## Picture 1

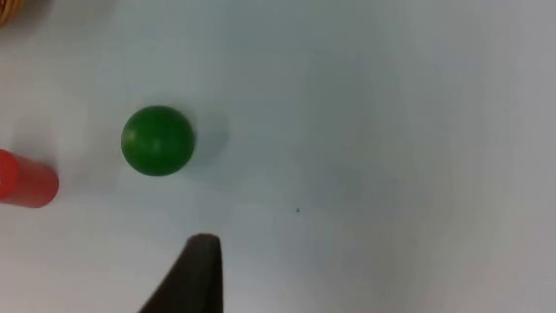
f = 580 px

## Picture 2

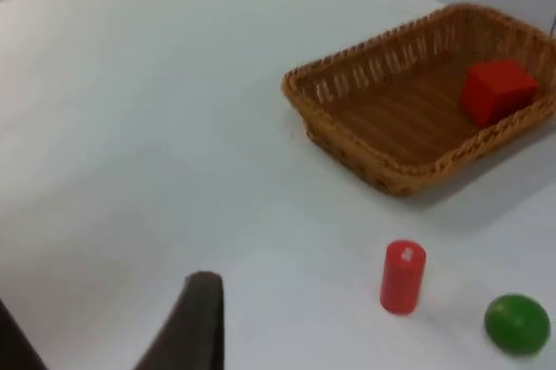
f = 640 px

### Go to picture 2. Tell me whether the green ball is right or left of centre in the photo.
right

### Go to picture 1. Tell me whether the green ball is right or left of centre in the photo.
left

